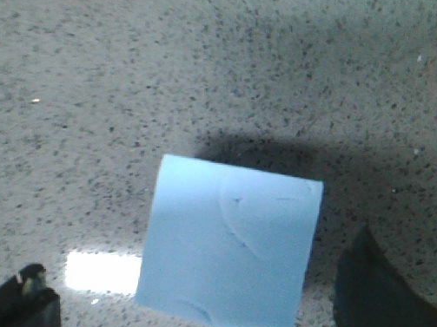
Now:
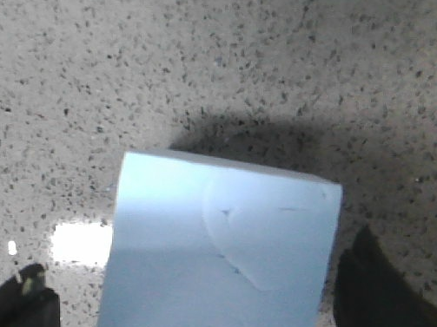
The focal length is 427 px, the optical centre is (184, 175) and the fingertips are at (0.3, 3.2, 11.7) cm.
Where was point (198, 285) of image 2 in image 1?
[214, 256]
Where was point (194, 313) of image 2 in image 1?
[210, 277]
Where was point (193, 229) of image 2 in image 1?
[211, 213]
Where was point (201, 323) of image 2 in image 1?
[216, 285]
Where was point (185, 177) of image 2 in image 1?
[207, 173]
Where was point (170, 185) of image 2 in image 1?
[196, 179]
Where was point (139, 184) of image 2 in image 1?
[173, 177]
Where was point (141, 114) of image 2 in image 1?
[171, 132]
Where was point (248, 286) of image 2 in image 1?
[252, 257]
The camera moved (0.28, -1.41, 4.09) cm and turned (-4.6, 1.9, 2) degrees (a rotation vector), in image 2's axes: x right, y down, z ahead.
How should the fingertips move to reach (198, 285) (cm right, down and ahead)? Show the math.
Same point in image 1: (214, 256)
Lens distortion: small
Without the rotation = (214, 256) rotated by (4.6, -1.9, -2) degrees = (202, 220)
Shift in y = 220 - 285 = -65 px
Pixels from centre = 220 - 175 = 45 px
Depth = (focal length * move down - pixels from centre * move ahead) / shift = (427 * (-1.41) - 45 * 4.09) / (-65) = (-602.07 - 184.05) / (-65) = -786.12 / (-65) = 12.1 cm
Right of the camera = (x - centre x) * depth / focal length = (198 - 184) * 12.1 / 427 = 0.4 cm
Down from the camera = (y - centre y) * depth / focal length = (285 - 175) * 12.1 / 427 = 3.1 cm
From the fingertips = (right, down, depth) - fingertips = (0.4, 3.1, 12.1) - (0.3, 3.2, 11.7) = (0.1, -0.1, 0.4) cm
If I closed now, would that point be between the fingertips? yes
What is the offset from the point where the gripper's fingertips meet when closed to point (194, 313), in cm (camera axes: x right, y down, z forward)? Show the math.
Same point in image 1: (210, 277)
Lens distortion: small
Without the rotation = (210, 277) rotated by (4.6, -1.9, -2) degrees = (198, 241)
Shift in y = 241 - 313 = -72 px
Pixels from centre = 241 - 175 = 66 px
Depth = (focal length * move down - pixels from centre * move ahead) / shift = (427 * (-1.41) - 66 * 4.09) / (-72) = (-602.07 - 269.94) / (-72) = -872.01 / (-72) = 12.1 cm
Right of the camera = (x - centre x) * depth / focal length = (194 - 184) * 12.1 / 427 = 0.3 cm
Down from the camera = (y - centre y) * depth / focal length = (313 - 175) * 12.1 / 427 = 3.9 cm
From the fingertips = (right, down, depth) - fingertips = (0.3, 3.9, 12.1) - (0.3, 3.2, 11.7) = (0.0, 0.7, 0.4) cm
If I closed now, would that point be between the fingertips? yes
